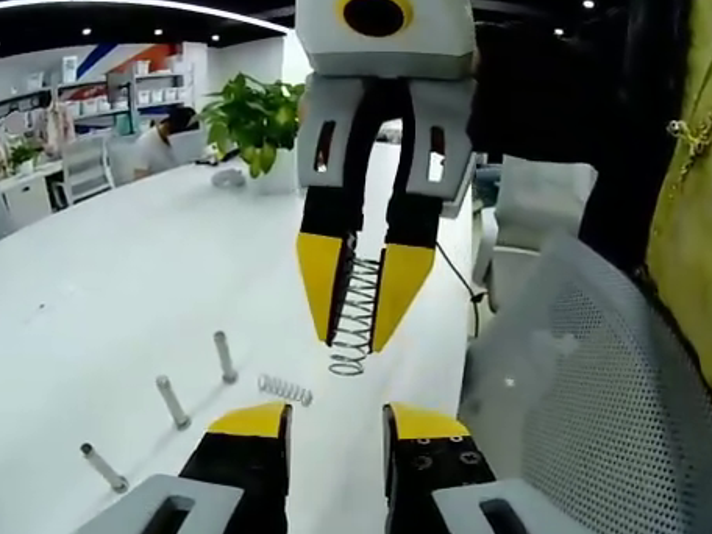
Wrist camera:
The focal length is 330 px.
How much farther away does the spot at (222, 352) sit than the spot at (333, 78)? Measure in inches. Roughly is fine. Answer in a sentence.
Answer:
Behind the spot at (333, 78), at a greater camera distance, sits the spot at (222, 352), by 5in.
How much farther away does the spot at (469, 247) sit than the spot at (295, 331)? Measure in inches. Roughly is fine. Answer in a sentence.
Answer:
Behind the spot at (295, 331), at a greater camera distance, sits the spot at (469, 247), by 9in.
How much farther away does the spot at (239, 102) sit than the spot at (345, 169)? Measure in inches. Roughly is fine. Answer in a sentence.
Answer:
Behind the spot at (345, 169), at a greater camera distance, sits the spot at (239, 102), by 22in.
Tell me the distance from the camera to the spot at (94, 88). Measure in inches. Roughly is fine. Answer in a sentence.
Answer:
The range from the camera to the spot at (94, 88) is 135in.
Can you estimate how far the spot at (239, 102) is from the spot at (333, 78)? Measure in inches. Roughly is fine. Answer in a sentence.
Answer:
As the crow flies, the spot at (333, 78) to the spot at (239, 102) is 27in.
